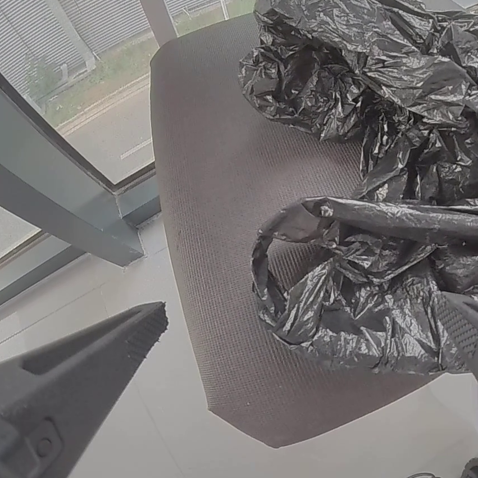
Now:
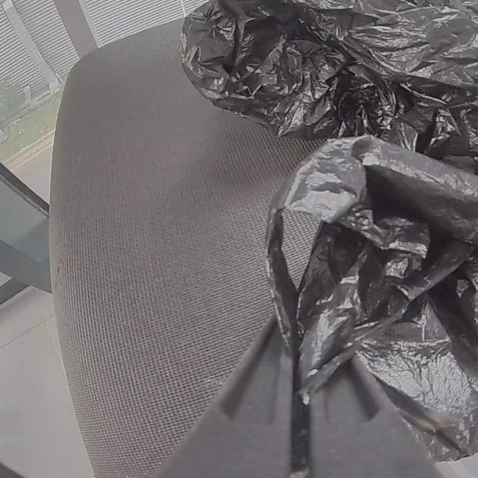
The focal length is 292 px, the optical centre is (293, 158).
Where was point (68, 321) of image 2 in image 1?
[186, 271]
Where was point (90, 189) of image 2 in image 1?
[197, 158]
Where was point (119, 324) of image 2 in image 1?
[239, 271]
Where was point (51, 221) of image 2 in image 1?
[158, 186]
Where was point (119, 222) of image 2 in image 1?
[231, 187]
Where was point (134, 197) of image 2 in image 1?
[242, 166]
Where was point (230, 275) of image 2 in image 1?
hidden
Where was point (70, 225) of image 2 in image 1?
[181, 190]
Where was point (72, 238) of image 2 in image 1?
[185, 201]
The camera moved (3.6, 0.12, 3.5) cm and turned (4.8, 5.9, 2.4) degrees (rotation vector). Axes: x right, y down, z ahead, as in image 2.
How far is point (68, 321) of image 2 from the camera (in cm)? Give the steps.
Match in image 1: (186, 271)
Lens distortion: too large to triangulate
Depth by eye ≈ 10.9 cm
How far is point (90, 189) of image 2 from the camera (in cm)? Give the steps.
Match in image 1: (197, 158)
Lens distortion: too large to triangulate
Depth by eye ≈ 15.3 cm
